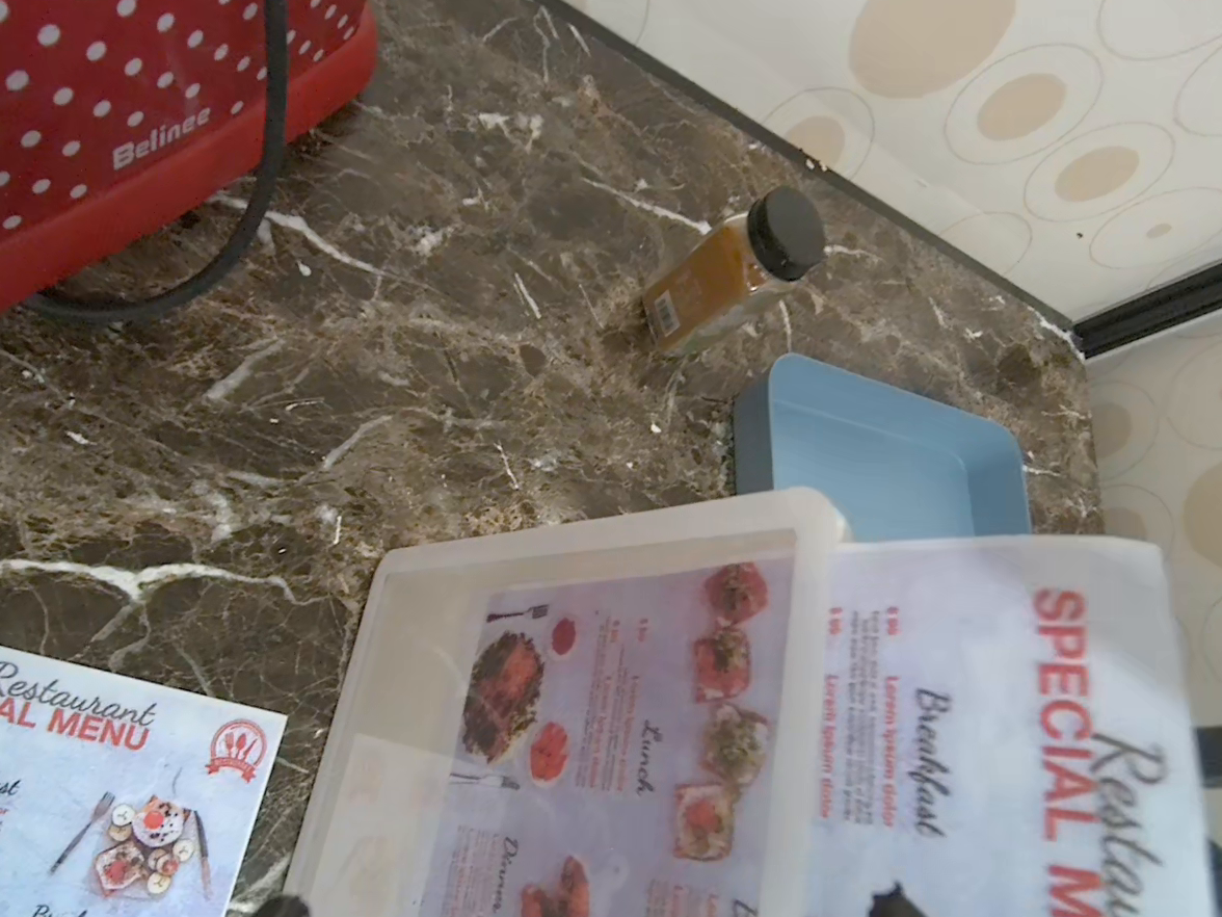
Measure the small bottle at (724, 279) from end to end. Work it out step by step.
True span ≈ 10.9 cm
Edge pixels: (653, 336), (815, 207)
Apparent span = √((815 - 653)² + (336 - 207)²) = 207 px
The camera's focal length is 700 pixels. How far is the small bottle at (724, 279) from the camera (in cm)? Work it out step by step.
Distance from the camera = focal length · true span / apparent span = 700 · 10.9 / 207 = 36.9 cm
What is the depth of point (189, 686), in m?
0.280
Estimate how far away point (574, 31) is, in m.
0.448
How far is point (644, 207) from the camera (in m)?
0.452
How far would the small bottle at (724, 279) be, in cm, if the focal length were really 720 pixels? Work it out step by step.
Distance from the camera = focal length · true span / apparent span = 720 · 10.9 / 207 = 37.9 cm
